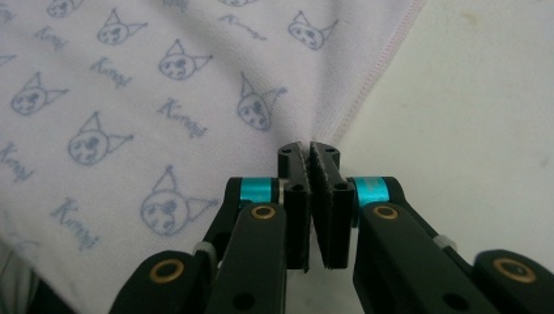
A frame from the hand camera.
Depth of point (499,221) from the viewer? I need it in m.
0.102 m
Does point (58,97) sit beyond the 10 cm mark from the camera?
yes
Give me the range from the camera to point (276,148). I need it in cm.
12.9 cm
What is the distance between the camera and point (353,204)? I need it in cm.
7.9 cm
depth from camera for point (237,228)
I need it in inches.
2.5 in
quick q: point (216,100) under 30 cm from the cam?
yes
